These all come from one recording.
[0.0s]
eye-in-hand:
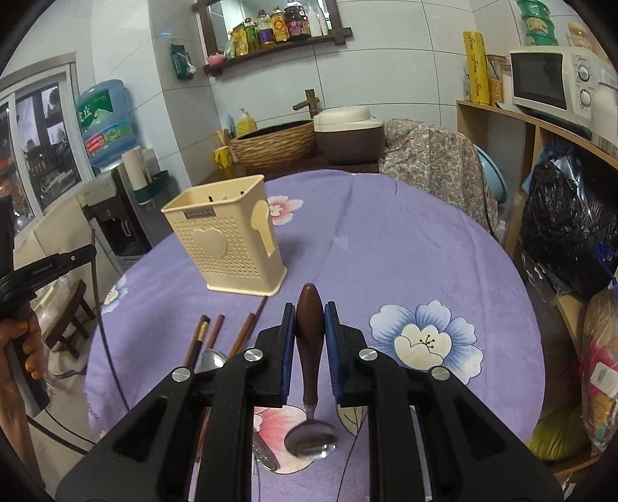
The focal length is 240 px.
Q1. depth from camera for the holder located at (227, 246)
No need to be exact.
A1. 0.29m.

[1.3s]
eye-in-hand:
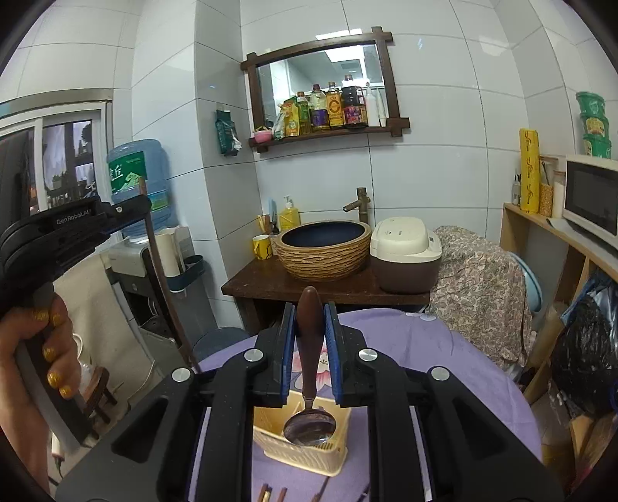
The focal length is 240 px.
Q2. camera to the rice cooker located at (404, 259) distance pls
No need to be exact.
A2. 0.64m.

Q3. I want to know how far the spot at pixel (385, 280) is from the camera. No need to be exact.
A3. 0.72m.

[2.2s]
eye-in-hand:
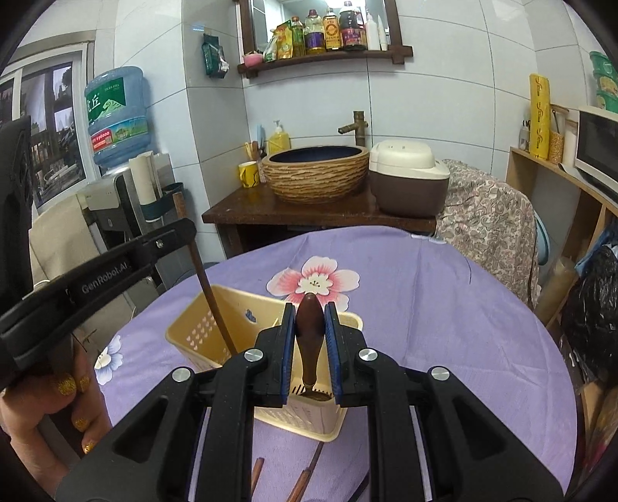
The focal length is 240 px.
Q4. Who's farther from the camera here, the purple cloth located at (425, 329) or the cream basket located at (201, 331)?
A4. The purple cloth.

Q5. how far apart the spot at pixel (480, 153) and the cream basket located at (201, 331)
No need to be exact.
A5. 1.20m.

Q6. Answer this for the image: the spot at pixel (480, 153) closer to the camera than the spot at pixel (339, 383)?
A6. No.

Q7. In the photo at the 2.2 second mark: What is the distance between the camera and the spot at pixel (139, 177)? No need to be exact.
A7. 0.60m.

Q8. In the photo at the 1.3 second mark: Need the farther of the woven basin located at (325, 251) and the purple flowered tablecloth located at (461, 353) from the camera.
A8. The woven basin.

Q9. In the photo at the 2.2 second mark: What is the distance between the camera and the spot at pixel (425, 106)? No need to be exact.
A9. 0.79m.

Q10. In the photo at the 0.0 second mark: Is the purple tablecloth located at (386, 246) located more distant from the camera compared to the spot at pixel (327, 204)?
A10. No.

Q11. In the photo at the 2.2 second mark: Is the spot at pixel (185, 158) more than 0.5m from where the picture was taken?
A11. Yes.

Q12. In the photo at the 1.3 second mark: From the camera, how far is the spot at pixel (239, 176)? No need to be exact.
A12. 1.06m.

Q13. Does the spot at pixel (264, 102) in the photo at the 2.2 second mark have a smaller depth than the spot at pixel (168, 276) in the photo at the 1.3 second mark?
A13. No.

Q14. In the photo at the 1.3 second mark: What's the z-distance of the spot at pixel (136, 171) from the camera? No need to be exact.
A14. 0.69m.

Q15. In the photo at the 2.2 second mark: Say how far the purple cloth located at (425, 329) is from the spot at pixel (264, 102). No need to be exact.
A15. 1.12m.

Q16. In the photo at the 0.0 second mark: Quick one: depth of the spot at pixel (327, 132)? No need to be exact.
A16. 0.68m.

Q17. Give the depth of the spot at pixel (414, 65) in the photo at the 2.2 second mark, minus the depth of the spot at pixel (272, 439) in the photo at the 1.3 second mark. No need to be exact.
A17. 0.49m.

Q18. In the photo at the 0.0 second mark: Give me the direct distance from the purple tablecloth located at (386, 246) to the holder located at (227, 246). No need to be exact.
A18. 0.24m.

